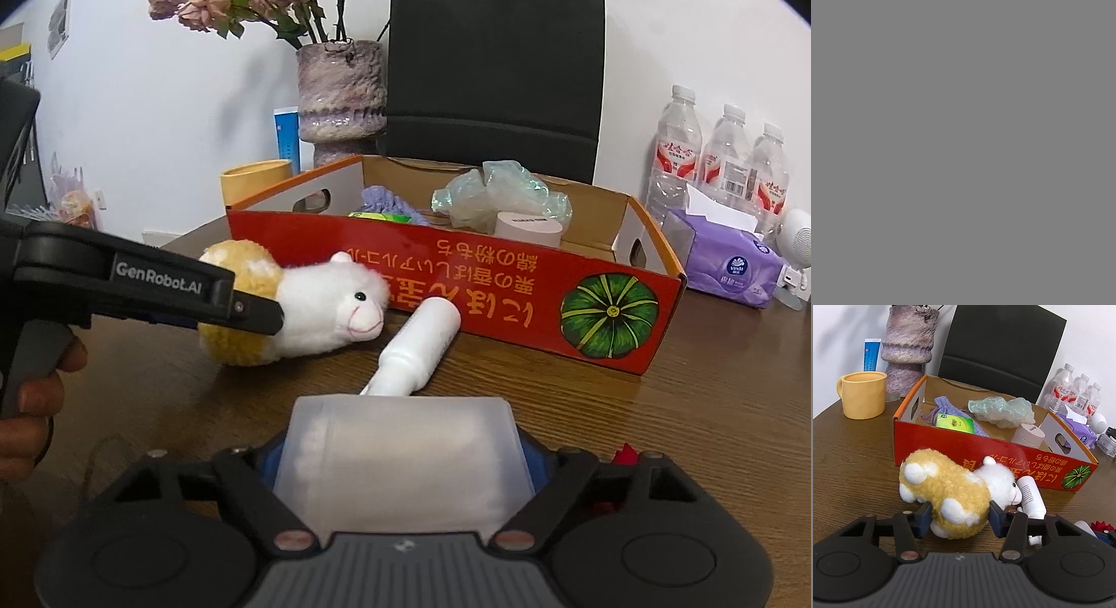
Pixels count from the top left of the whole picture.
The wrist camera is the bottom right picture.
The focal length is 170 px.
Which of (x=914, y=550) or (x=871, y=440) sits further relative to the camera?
(x=871, y=440)

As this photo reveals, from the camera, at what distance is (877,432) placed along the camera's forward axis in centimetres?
26.9

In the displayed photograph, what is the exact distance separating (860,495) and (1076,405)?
0.616 m

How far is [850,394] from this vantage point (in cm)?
25.2

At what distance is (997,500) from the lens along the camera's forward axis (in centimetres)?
16.2

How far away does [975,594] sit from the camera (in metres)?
0.039

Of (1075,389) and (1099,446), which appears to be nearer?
(1075,389)

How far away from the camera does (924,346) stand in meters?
0.342

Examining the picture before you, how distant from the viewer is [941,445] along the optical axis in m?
0.199

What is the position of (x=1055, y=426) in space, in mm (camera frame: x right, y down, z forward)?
(224, -75, 382)

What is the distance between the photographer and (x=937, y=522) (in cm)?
13.6

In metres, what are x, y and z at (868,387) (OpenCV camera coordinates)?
(-0.169, -0.125, 0.259)

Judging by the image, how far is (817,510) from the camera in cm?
13.3

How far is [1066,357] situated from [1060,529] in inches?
22.64

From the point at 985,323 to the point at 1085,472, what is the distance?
359 mm

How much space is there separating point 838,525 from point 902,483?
0.279 feet

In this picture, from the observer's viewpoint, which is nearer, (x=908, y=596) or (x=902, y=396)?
(x=908, y=596)
